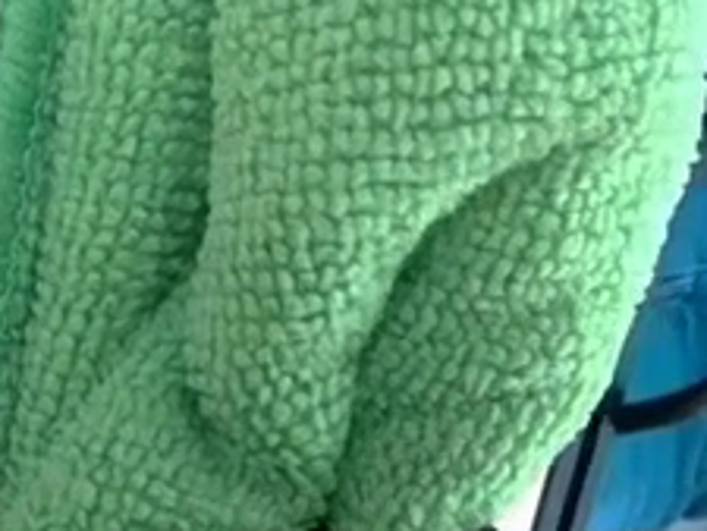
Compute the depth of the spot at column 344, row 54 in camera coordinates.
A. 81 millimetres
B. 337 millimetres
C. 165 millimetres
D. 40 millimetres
A
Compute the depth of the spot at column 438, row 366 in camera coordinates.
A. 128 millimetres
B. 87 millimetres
B
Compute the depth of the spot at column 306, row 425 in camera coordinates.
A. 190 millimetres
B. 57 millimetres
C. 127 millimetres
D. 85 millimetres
D
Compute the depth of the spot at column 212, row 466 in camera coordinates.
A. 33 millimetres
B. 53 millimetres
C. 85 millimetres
C
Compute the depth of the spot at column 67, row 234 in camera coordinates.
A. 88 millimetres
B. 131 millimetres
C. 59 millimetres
A
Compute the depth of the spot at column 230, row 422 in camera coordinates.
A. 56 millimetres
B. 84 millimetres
B
